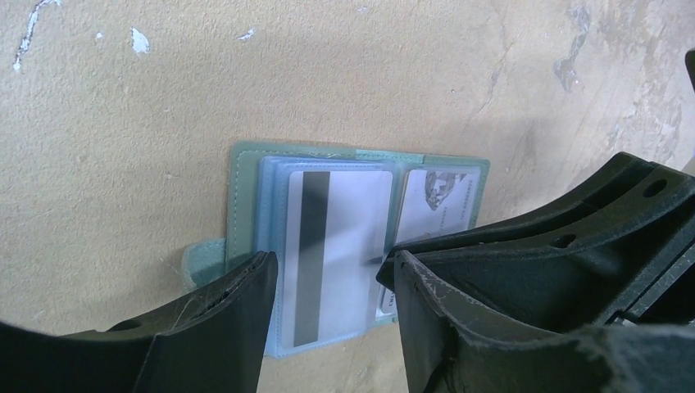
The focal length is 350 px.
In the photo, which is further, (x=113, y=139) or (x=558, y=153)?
(x=558, y=153)

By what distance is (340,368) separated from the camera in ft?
0.679

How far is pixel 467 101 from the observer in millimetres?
207

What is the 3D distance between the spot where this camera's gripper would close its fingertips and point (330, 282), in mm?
30

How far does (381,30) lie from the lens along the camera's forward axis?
0.540 ft

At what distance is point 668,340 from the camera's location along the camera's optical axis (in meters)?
0.032

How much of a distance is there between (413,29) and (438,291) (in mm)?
134

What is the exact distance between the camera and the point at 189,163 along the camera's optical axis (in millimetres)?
134

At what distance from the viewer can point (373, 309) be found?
19.8 centimetres

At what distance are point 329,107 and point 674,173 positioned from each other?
0.130 m

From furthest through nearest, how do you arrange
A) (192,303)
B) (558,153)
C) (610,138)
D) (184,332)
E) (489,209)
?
1. (610,138)
2. (558,153)
3. (489,209)
4. (192,303)
5. (184,332)

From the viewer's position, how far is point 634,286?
0.386ft

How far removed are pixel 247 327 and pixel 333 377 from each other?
0.401 ft

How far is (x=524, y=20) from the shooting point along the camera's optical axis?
0.712 feet

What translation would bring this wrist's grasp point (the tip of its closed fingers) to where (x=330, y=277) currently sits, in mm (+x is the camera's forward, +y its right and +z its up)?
(24, -3, -13)

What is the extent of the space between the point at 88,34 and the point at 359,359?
0.661 feet

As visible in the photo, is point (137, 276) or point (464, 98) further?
point (464, 98)

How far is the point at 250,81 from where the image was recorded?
139 millimetres

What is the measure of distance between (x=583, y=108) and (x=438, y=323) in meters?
0.283

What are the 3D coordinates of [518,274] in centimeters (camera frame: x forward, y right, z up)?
(14.0, 6.6, -3.0)

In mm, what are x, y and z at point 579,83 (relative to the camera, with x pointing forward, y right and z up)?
(268, 174, 89)

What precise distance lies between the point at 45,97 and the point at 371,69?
0.123 m

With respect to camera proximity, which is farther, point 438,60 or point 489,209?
point 489,209

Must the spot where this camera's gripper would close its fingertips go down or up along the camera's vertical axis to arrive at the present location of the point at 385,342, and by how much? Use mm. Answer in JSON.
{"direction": "down", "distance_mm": 65}

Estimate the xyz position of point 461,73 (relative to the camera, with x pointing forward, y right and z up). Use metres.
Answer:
(0.199, 0.062, 0.072)

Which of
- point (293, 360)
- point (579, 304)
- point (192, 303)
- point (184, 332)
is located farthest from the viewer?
point (293, 360)

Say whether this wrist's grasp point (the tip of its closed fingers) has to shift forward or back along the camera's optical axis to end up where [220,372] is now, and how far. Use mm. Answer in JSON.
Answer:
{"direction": "back", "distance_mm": 65}
